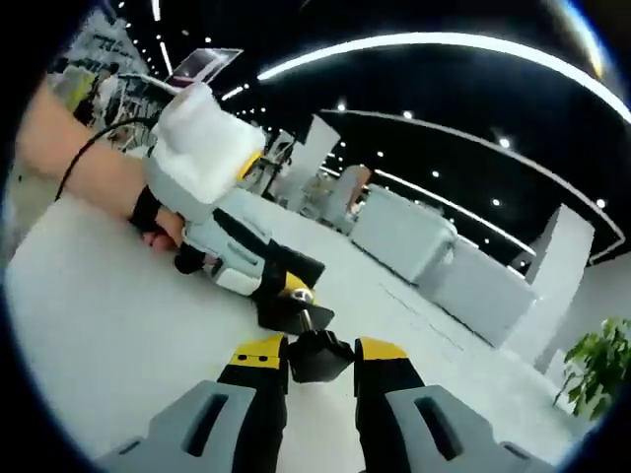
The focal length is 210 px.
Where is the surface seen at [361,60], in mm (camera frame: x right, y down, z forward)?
(553, -2692, 2281)

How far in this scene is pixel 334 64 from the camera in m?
2.63

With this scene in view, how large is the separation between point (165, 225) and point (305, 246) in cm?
33.3

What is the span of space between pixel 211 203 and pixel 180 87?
0.80 metres

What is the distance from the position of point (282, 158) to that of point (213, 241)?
190.7 cm

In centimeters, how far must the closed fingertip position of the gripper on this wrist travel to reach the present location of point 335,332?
7.9

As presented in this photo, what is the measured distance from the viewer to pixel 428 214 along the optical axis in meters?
0.70

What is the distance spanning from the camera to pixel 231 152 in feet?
0.34

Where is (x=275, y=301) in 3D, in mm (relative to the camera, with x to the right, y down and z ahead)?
(-36, 47, 145)

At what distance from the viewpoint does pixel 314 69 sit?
2980mm

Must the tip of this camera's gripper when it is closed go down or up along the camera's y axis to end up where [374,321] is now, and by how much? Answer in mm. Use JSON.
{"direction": "down", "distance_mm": 62}

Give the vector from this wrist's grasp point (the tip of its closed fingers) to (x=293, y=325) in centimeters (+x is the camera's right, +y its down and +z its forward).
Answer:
(-3.5, 1.1, 1.7)

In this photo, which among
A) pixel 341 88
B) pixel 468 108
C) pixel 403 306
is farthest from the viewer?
pixel 341 88

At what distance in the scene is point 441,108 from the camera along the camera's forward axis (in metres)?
2.30

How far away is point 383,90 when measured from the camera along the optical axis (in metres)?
2.73

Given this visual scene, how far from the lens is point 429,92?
7.063 ft

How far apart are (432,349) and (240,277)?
0.30m

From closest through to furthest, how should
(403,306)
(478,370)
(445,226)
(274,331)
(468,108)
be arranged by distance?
(274,331)
(478,370)
(403,306)
(445,226)
(468,108)

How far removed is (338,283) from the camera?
34.3 centimetres

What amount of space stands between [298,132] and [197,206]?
203.3 cm

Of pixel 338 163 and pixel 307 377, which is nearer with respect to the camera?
pixel 307 377

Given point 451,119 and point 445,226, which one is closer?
point 445,226

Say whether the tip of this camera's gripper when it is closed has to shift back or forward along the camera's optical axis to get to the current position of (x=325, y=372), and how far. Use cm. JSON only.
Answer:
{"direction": "back", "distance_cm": 3.4}

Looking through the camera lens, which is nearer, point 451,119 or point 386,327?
point 386,327

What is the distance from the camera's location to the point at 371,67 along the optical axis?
2.34 m

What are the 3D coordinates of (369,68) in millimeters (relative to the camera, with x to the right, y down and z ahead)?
(684, -2614, 2383)

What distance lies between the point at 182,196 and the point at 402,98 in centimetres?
362.7
